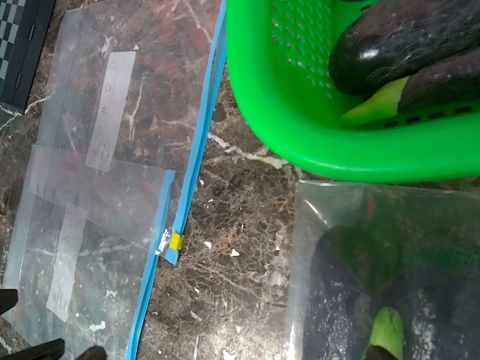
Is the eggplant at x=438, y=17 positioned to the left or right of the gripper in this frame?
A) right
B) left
A
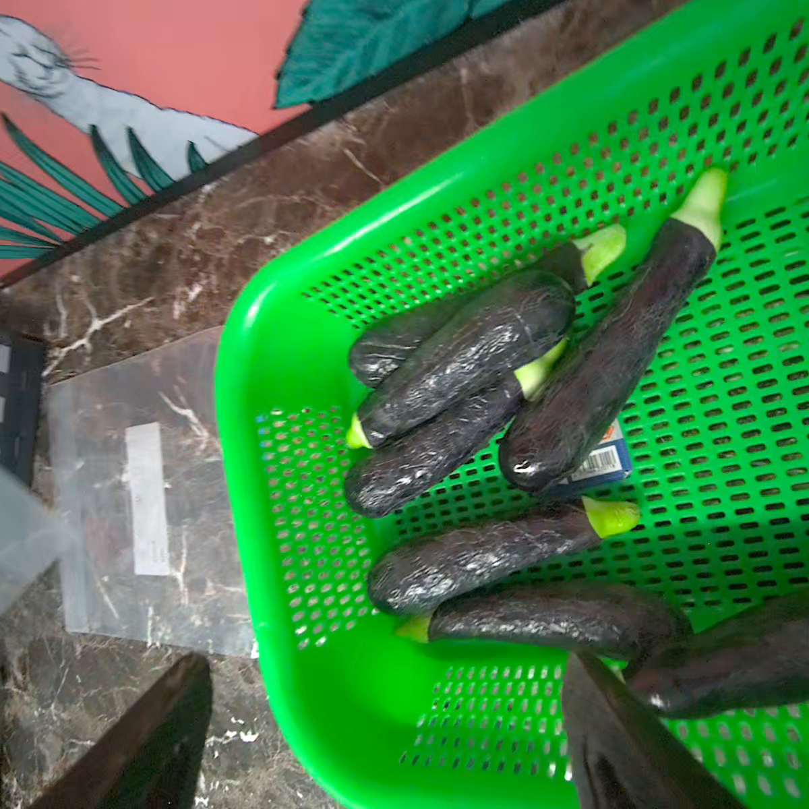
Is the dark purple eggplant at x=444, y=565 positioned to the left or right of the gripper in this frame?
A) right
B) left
A
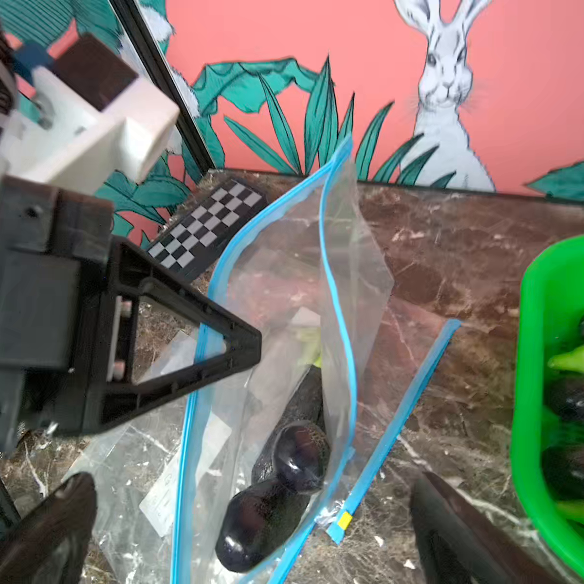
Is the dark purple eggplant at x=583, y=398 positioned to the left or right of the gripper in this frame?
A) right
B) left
A
